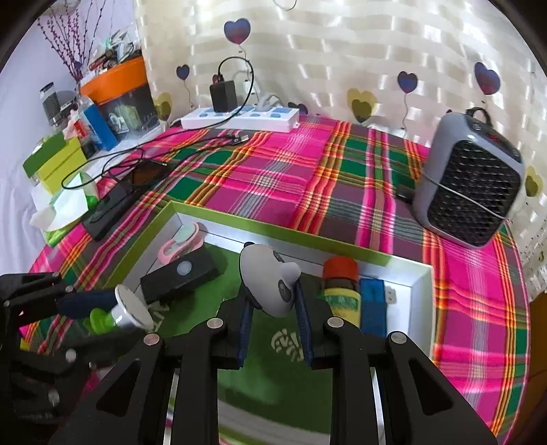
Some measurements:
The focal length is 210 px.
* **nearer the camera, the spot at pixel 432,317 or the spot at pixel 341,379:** the spot at pixel 341,379
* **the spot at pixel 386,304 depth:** 14.0 cm
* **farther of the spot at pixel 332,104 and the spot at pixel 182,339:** the spot at pixel 332,104
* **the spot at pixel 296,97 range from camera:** 38.0 cm
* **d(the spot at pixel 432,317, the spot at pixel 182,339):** 14.6 cm
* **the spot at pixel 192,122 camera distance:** 38.7 cm
